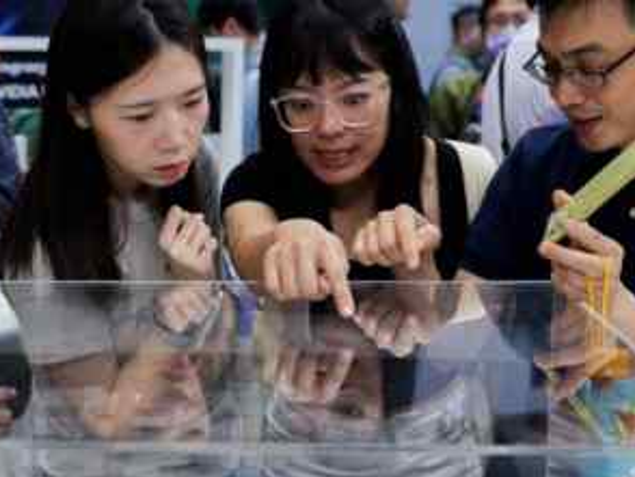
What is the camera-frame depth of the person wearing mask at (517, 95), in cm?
225.4
